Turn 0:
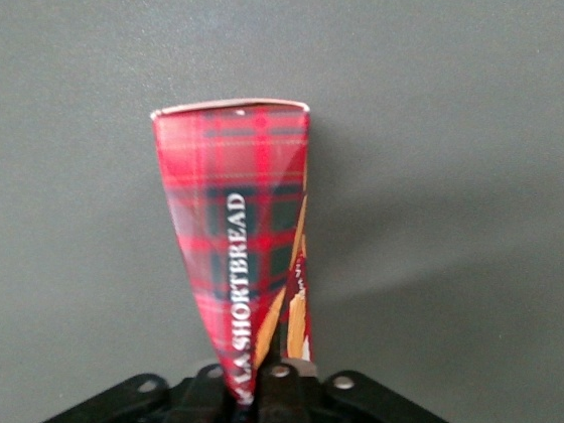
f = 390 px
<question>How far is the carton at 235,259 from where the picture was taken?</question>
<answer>Approx. 10.4 cm.</answer>
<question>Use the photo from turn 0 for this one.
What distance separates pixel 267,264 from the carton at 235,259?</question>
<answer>Approx. 0.9 cm.</answer>
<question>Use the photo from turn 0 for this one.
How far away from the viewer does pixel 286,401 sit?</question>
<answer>Approx. 9.8 cm.</answer>
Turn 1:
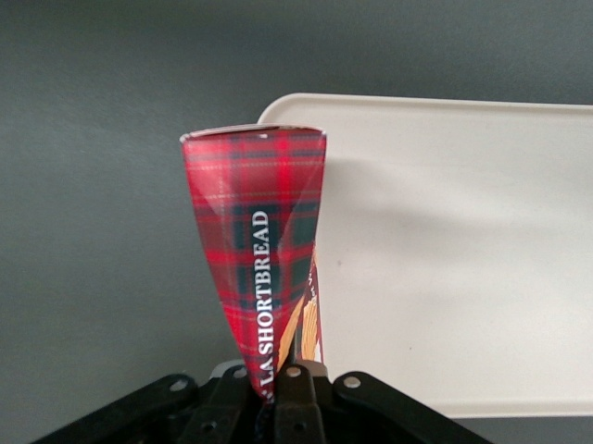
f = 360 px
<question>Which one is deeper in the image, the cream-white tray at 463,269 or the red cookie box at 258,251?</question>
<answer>The cream-white tray.</answer>
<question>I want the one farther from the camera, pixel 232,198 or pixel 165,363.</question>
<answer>Pixel 165,363.</answer>
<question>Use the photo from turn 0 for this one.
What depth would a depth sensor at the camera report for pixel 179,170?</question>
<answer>Approx. 10.2 cm.</answer>
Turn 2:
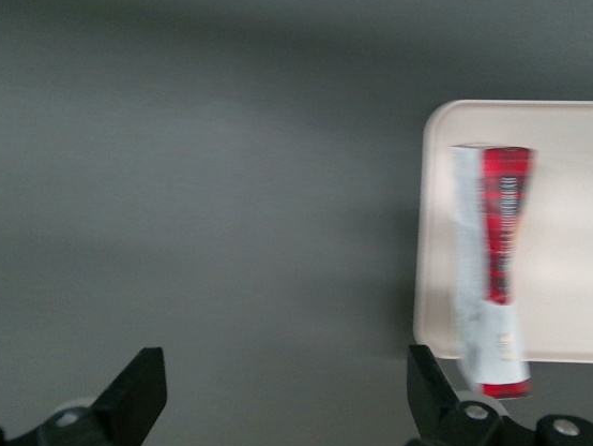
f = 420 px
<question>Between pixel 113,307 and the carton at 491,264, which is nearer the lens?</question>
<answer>The carton at 491,264.</answer>
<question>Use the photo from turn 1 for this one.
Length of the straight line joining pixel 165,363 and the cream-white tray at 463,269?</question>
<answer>Approx. 26.0 cm.</answer>
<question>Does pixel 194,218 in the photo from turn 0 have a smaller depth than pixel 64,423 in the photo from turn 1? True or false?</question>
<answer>True.</answer>
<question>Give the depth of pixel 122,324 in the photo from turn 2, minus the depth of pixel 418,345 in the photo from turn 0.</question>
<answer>25.2 cm.</answer>
